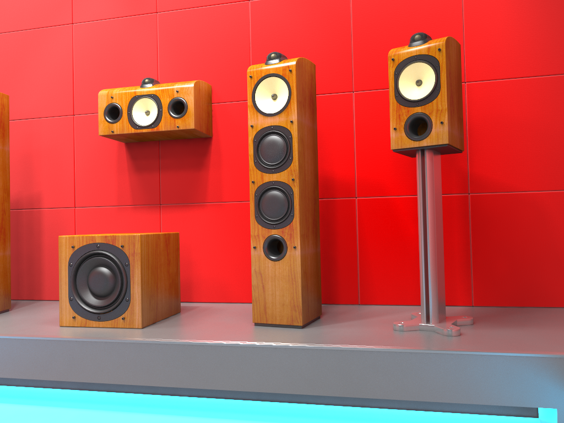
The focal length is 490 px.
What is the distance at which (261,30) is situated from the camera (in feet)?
7.91

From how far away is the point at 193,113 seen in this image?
2235 millimetres

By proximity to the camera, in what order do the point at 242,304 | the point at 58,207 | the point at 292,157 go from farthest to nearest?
the point at 58,207 → the point at 242,304 → the point at 292,157

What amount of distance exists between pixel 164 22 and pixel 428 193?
5.43 feet

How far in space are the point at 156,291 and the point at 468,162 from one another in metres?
1.46

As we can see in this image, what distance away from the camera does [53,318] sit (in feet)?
6.98

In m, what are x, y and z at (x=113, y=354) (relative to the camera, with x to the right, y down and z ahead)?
(-0.58, 0.49, 1.68)

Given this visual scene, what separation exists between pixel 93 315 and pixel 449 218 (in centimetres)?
156

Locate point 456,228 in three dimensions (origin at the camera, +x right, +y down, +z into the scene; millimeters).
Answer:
(782, 78, 2185)

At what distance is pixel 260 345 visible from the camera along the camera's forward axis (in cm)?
156

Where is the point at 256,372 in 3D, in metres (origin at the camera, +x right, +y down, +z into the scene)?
(-0.08, 0.52, 1.57)

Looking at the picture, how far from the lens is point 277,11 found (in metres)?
2.39

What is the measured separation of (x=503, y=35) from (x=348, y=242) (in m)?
1.15

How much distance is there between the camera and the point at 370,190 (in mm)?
2275

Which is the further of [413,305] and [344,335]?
[413,305]

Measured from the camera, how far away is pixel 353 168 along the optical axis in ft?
7.53

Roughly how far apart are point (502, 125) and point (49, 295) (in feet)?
7.99

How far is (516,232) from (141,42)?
206 centimetres

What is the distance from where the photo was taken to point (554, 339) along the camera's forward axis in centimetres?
155

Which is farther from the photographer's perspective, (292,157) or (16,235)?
(16,235)

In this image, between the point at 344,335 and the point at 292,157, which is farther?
the point at 292,157

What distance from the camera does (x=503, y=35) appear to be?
2158mm

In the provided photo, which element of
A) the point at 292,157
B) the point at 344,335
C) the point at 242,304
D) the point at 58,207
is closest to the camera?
the point at 344,335
